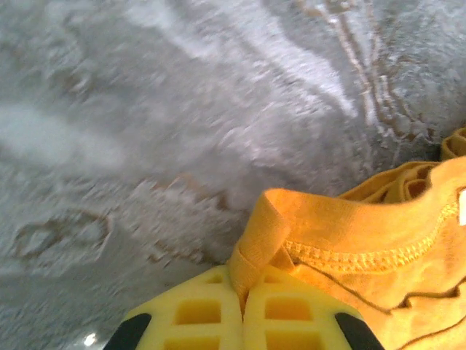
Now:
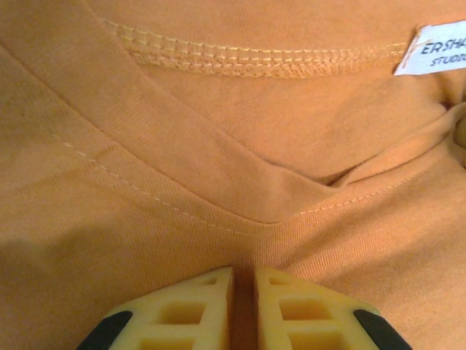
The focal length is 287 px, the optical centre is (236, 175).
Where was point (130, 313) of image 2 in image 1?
on the gripper
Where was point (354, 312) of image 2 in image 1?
on the gripper
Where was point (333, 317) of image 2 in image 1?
on the gripper
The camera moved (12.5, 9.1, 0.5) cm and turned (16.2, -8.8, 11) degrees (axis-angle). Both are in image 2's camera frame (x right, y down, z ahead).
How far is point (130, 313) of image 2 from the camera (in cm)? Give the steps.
Same point in image 1: it moves with the camera, so can't triangulate
Depth by eye ≈ 6.3 cm
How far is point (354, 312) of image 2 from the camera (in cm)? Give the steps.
Same point in image 1: it moves with the camera, so can't triangulate
Depth by eye ≈ 6.2 cm
